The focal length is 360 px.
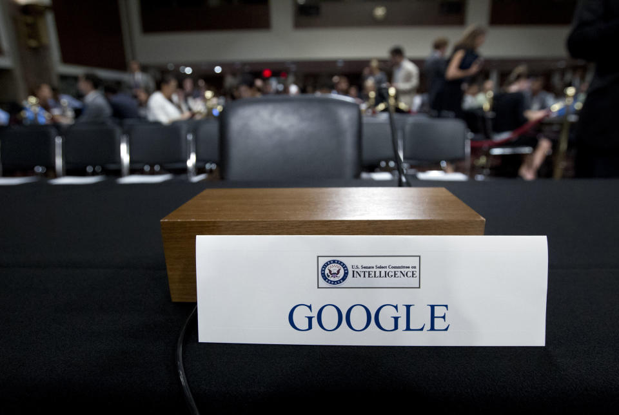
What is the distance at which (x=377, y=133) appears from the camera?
2029 mm

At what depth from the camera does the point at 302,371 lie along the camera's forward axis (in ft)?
0.89

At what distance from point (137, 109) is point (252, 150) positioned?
4.21 m

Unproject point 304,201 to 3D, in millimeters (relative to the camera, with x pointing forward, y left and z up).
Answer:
(391, 6, 7)

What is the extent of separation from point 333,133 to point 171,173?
2.58 meters

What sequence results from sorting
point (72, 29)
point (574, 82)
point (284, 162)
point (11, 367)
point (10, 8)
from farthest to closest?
point (72, 29), point (10, 8), point (574, 82), point (284, 162), point (11, 367)

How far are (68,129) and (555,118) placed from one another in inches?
141

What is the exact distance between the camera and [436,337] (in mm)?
296

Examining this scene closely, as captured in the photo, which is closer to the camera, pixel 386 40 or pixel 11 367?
pixel 11 367

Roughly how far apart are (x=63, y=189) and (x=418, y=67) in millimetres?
10081

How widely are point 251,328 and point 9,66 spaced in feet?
26.5

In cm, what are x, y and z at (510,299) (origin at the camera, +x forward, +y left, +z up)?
(30, -17, -8)

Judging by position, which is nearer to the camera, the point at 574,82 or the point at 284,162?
the point at 284,162

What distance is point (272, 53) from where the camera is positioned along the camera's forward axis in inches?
348

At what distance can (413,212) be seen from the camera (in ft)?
1.08

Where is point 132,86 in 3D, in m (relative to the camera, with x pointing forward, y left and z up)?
(7.12, 3.51, 2.40)

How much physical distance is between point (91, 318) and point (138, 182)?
85 centimetres

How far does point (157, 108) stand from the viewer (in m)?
3.87

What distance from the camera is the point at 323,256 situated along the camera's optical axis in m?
0.29

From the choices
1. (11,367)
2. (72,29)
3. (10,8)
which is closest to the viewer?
(11,367)

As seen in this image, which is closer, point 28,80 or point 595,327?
point 595,327

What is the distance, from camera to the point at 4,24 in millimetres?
6004

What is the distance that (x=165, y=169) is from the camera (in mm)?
2869
